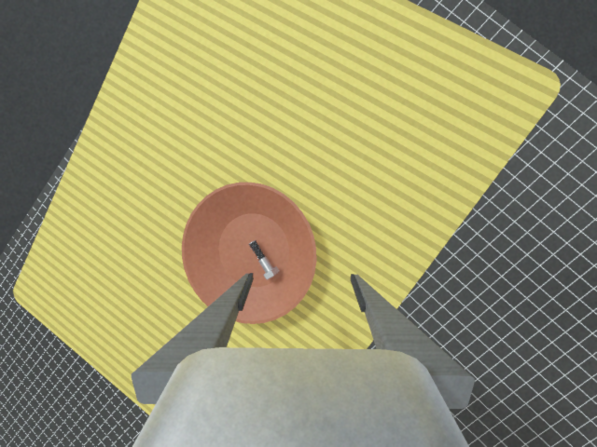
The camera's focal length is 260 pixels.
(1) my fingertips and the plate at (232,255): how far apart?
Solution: Around 0.136 m.
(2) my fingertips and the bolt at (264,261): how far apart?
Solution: Around 0.101 m.
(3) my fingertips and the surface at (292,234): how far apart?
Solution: Around 0.097 m.
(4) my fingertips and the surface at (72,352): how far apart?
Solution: Around 0.377 m.
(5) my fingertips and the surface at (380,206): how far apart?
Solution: Around 0.125 m.
